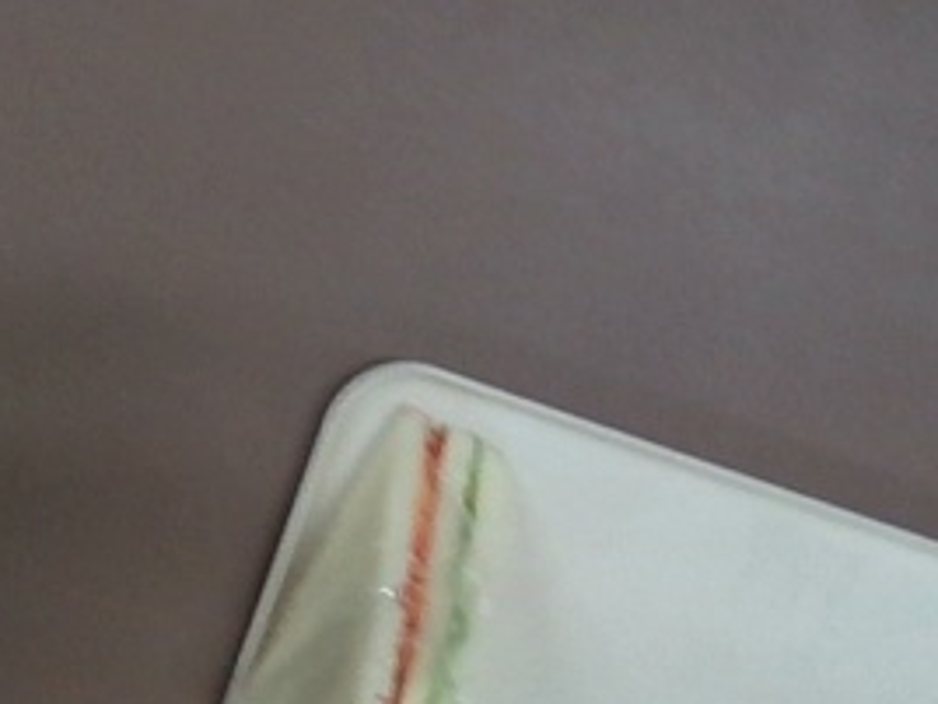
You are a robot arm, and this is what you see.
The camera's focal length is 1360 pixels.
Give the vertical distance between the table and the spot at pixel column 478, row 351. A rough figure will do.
0cm.

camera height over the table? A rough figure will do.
54cm.

